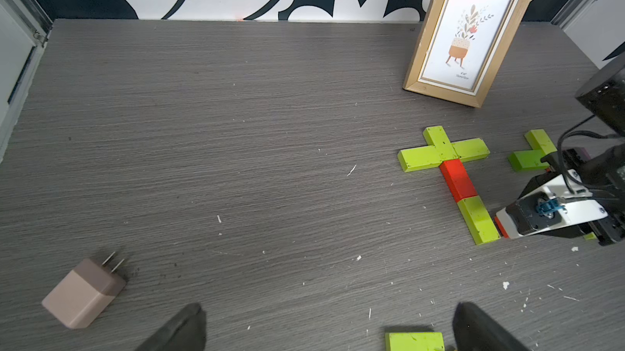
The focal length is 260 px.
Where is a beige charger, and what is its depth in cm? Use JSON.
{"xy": [84, 294], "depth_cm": 24.2}
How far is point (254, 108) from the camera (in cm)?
40.7
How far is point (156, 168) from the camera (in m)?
0.34
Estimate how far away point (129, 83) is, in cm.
40.1
